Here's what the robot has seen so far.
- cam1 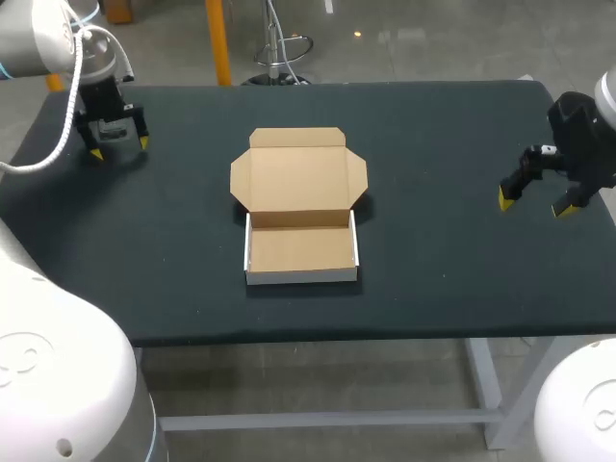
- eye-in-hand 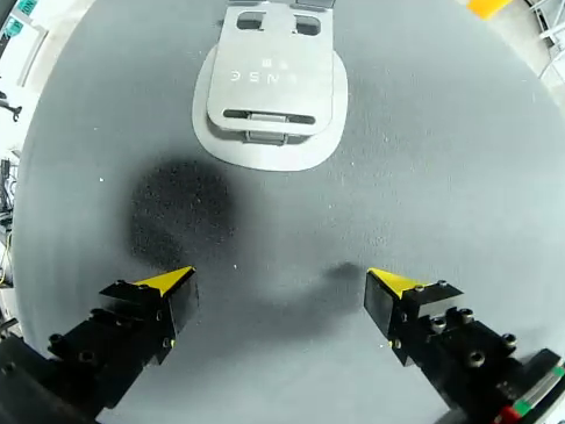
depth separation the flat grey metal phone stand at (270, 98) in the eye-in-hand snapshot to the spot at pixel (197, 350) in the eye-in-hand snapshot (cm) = 3.1
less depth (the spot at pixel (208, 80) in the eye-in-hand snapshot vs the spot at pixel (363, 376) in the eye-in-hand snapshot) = spot at pixel (208, 80) in the eye-in-hand snapshot
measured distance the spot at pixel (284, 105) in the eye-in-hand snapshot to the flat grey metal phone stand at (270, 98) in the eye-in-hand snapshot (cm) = 0.7
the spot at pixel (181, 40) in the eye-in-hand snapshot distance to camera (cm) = 11.3
